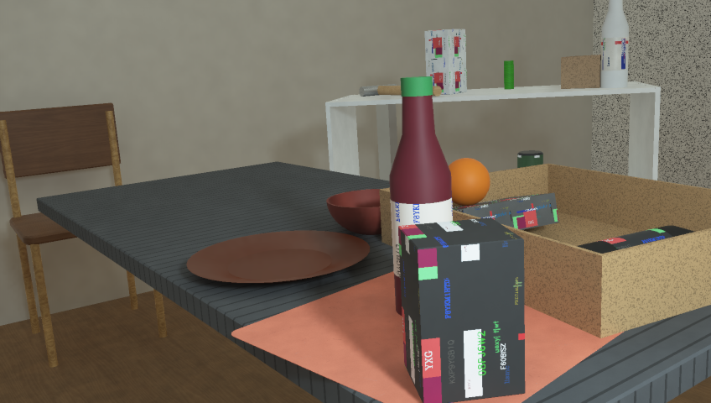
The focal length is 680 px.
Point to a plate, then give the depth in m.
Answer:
(277,257), 0.889 m

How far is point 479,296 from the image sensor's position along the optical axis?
1.592 ft

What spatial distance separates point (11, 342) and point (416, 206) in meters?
2.398

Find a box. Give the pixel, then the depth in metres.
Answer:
(463, 309), 0.485 metres

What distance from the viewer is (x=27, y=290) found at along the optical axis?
258.3cm

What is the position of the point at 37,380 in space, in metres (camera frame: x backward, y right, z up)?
(-2.210, -1.036, -0.583)

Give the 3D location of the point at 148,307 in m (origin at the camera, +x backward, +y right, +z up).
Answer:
(-2.832, -0.863, -0.443)

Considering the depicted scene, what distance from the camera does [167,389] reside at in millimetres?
2098

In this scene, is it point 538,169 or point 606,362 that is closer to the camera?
point 606,362

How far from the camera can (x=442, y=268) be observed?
47.7 centimetres

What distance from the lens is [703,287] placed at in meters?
0.645

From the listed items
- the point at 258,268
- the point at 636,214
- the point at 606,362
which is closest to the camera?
the point at 606,362

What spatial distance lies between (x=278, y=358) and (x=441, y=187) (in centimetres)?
21.9

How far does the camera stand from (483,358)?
495 millimetres

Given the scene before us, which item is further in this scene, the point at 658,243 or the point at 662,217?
the point at 662,217

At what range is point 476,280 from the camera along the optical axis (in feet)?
1.583

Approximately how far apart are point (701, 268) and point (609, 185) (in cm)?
31.9

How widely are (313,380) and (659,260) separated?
0.327 meters

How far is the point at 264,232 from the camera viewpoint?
1.044 meters
